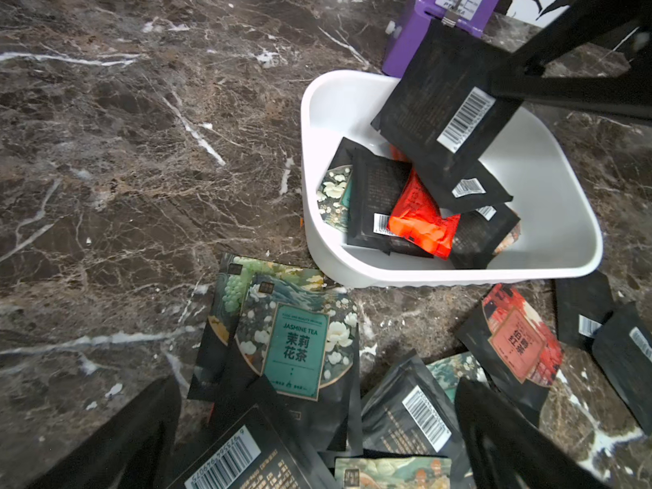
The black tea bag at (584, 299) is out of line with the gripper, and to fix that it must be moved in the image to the left.
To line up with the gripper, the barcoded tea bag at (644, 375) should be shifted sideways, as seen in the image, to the left.
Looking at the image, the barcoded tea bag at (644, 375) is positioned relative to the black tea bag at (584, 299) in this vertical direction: down.
